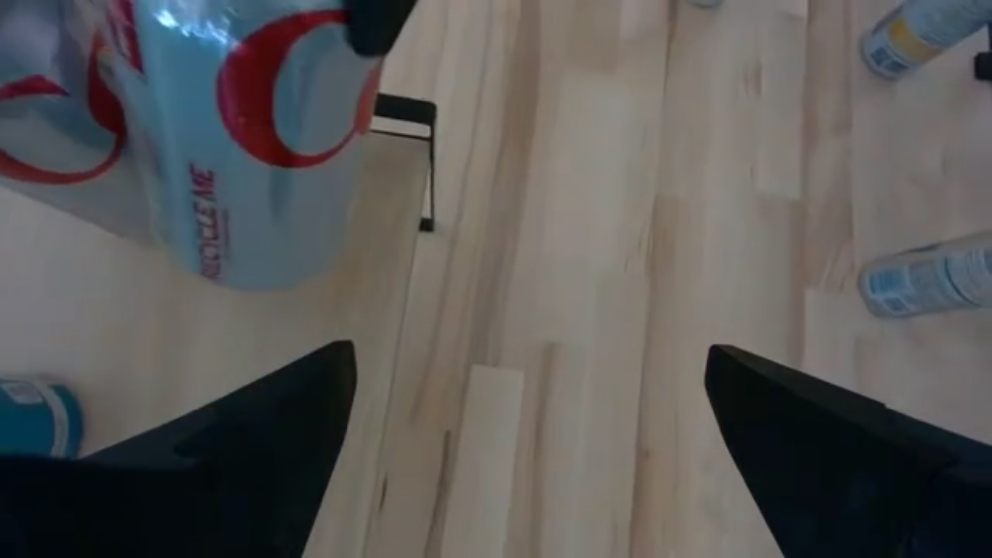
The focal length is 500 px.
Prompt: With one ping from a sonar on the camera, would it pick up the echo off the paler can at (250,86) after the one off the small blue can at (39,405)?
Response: no

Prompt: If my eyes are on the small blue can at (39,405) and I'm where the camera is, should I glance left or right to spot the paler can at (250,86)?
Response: right

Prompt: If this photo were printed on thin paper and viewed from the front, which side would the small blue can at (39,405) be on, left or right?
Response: left

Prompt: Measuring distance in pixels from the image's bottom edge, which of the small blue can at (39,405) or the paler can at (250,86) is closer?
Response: the small blue can

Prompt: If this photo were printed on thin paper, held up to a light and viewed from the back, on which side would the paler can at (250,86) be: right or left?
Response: right

